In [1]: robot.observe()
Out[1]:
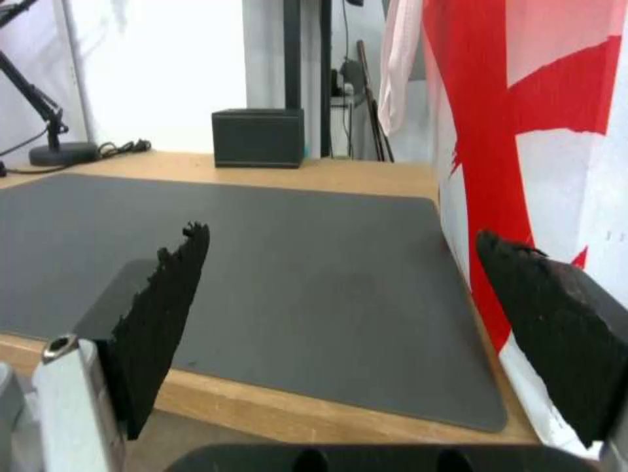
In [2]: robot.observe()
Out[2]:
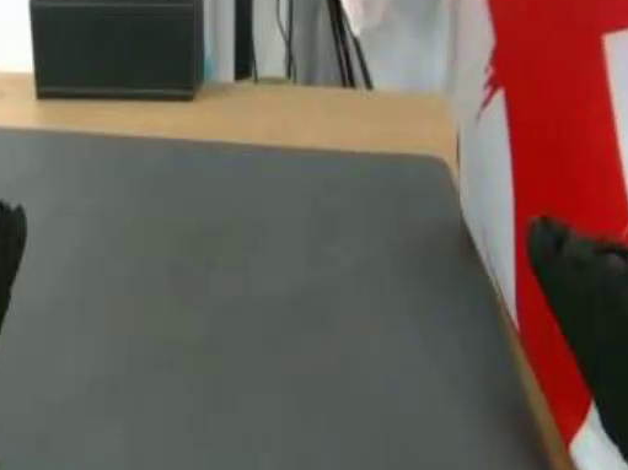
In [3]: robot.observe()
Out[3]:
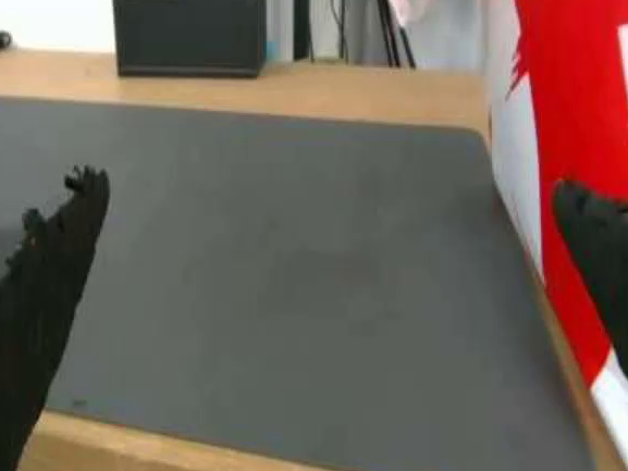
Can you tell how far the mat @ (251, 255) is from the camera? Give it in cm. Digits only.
37.2
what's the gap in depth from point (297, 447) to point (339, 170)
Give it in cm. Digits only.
24.8
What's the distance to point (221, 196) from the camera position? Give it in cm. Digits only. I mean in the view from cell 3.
44.0
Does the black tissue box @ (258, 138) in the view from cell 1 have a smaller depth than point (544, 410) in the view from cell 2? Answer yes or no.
No.
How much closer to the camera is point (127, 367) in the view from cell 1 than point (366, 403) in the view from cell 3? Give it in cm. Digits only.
18.2
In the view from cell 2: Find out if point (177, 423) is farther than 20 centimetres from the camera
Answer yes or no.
Yes.
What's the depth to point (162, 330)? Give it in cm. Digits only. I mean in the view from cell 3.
30.4
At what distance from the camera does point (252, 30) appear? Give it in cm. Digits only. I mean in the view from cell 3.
71.4
